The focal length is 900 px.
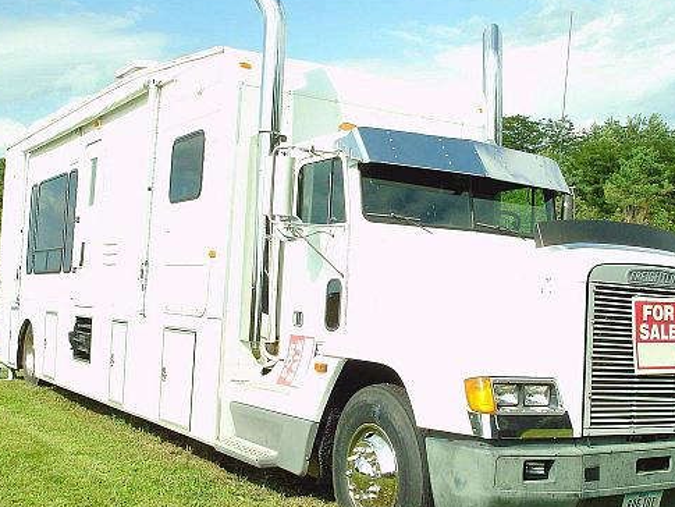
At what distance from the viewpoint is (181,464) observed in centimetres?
772

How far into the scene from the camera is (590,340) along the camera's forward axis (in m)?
5.05

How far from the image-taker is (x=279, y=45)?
6922 mm

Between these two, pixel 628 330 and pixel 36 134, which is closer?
pixel 628 330

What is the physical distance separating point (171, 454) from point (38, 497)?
74.5 inches

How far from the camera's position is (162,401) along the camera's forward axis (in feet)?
26.2

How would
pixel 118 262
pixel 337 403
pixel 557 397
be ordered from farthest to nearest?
pixel 118 262
pixel 337 403
pixel 557 397

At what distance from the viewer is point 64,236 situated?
11.0m

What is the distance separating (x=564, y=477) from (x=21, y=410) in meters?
7.56

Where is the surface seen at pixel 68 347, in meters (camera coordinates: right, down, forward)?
(-3.18, 1.11, 10.64)

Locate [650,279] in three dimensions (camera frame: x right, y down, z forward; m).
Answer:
(1.86, 0.15, 5.34)

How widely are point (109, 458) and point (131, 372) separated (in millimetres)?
1078

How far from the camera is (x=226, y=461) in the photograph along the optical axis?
799 cm

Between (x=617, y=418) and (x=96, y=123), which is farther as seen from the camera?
(x=96, y=123)

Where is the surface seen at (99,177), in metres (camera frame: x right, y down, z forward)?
(-2.65, -0.84, 10.04)

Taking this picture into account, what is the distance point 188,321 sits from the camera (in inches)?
301

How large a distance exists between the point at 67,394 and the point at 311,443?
6991mm

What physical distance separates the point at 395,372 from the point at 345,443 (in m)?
0.66

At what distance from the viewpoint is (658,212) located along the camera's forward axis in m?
45.3

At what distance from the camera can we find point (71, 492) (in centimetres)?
653

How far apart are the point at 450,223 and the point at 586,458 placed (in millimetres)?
2026

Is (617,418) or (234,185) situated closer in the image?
(617,418)

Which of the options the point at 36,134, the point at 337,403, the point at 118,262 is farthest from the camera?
the point at 36,134
